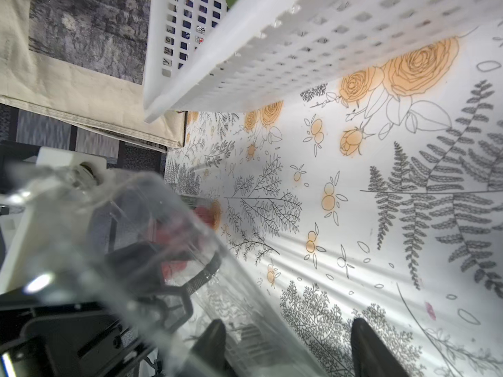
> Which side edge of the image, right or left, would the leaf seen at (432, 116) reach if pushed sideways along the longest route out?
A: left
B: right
A
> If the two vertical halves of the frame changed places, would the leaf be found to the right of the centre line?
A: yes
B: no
B
